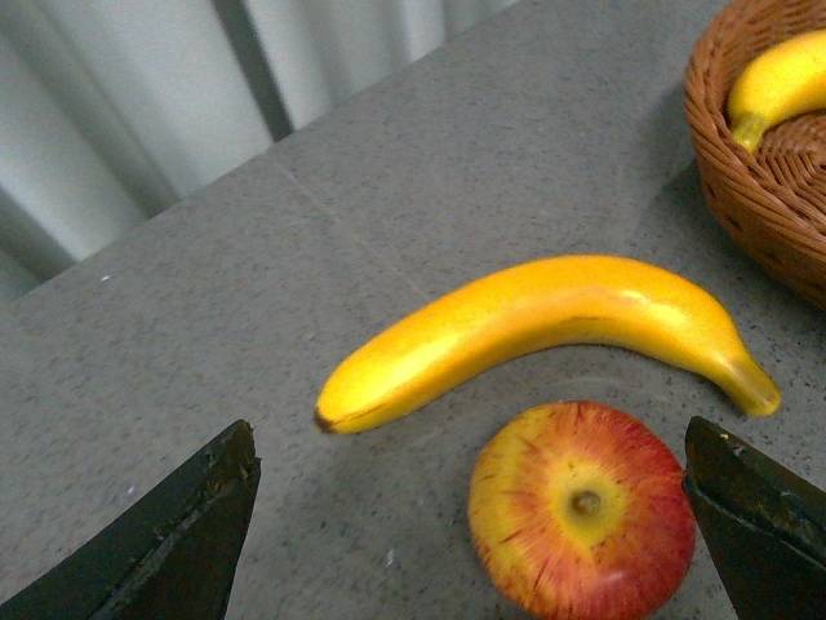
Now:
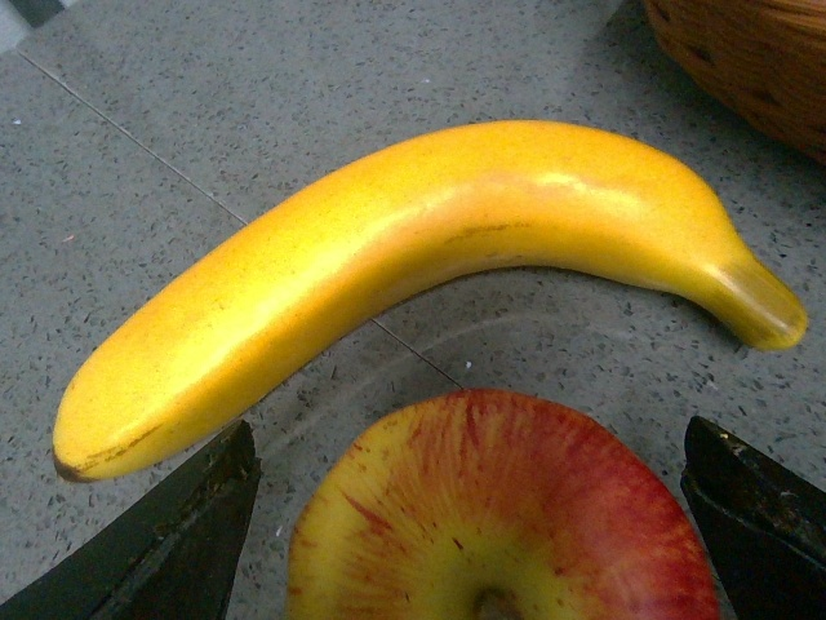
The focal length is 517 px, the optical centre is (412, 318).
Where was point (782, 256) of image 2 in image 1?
[778, 361]
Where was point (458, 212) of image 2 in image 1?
[571, 307]
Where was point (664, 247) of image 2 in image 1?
[693, 343]
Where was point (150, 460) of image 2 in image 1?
[369, 425]
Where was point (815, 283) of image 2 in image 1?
[797, 382]
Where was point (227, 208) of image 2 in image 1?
[406, 280]
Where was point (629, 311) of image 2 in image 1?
[669, 382]
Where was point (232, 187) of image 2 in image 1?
[410, 267]
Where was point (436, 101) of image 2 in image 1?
[551, 227]
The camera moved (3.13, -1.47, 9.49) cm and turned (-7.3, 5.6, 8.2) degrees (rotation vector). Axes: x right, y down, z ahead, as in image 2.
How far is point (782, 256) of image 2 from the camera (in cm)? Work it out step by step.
In image 1: (778, 361)
Lens distortion: small
Without the rotation = (778, 361) rotated by (7.3, -5.6, -8.2) degrees = (706, 248)
Disparity in x = 706 - 782 = -76 px
Pixels from centre = 706 - 412 = 294 px
Depth = (focal length · move right - pixels from centre · move ahead) / disparity = (517 · 3.13 - 294 · 9.49) / (-76) = (1618.21 - 2790.06) / (-76) = -1171.85 / (-76) = 15.4 cm
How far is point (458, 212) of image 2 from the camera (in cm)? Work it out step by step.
In image 1: (571, 307)
Lens distortion: small
Without the rotation = (571, 307) rotated by (7.3, -5.6, -8.2) degrees = (511, 223)
Disparity in x = 511 - 458 = 53 px
Pixels from centre = 511 - 412 = 99 px
Depth = (focal length · move right - pixels from centre · move ahead) / disparity = (517 · 3.13 - 99 · 9.49) / 53 = (1618.21 - 939.51) / 53 = 678.7 / 53 = 12.8 cm
